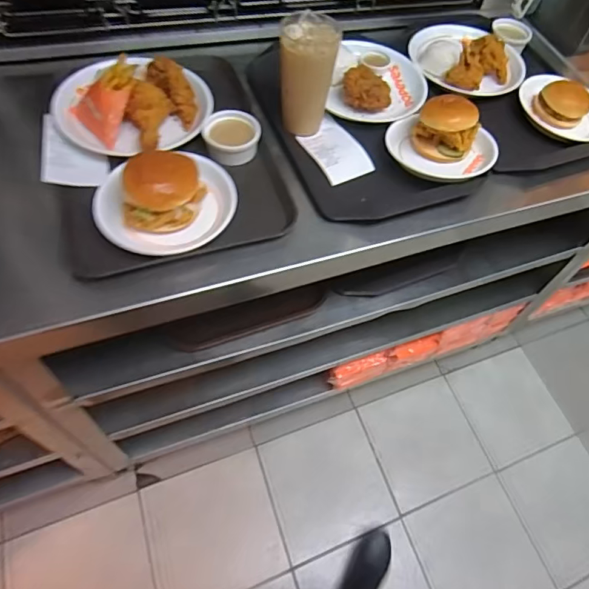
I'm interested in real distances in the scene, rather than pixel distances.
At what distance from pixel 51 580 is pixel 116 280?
88.5 cm

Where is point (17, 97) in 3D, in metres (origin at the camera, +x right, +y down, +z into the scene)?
(-0.472, -0.341, 0.840)

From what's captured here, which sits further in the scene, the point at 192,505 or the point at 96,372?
the point at 192,505

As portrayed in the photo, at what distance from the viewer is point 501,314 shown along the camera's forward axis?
1197 mm

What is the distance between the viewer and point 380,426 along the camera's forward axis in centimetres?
140.5

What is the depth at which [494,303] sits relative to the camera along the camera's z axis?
3.645 ft

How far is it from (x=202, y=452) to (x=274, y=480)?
199 mm

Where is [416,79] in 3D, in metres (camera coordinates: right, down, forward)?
(0.217, -0.382, 0.808)

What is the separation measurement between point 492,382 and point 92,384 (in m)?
1.132

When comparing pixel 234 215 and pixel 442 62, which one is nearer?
pixel 234 215

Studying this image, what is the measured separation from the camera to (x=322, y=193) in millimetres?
696

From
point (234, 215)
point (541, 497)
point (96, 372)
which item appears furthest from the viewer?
point (541, 497)

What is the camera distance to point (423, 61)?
0.841 m

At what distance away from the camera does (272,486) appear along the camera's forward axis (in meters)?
1.273

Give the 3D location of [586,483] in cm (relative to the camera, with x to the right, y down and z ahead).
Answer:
(82.8, 53.1, 134.6)

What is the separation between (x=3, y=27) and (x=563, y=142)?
940 mm

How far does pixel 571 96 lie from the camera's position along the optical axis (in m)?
0.768

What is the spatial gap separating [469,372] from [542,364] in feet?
0.822

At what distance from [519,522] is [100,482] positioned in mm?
1078

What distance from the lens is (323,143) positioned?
74.3 cm

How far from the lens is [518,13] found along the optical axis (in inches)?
37.88

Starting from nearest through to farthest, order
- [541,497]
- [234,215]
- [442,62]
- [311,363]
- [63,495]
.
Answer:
[234,215]
[442,62]
[311,363]
[63,495]
[541,497]

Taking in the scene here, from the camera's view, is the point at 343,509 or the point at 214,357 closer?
the point at 214,357
